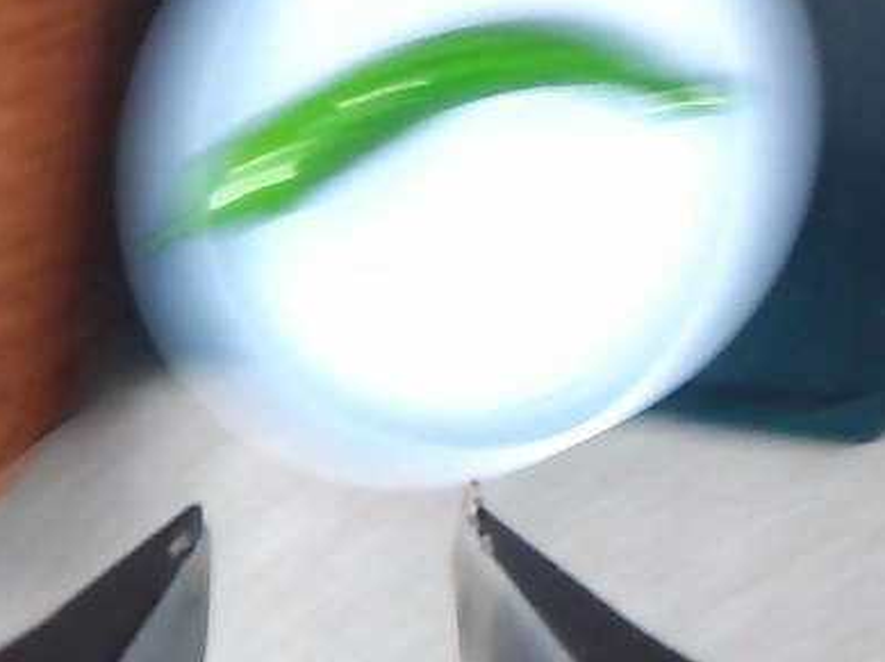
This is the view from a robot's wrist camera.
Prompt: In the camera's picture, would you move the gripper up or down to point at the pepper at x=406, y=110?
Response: up

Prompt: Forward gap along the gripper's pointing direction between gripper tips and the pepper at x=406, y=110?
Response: 21.3 centimeters

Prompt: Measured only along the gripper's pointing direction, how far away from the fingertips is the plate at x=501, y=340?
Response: 18.8 centimeters

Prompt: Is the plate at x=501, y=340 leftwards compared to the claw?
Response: no

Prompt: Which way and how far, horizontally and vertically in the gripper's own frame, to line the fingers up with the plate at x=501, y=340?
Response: right 5.1 centimeters, down 4.4 centimeters

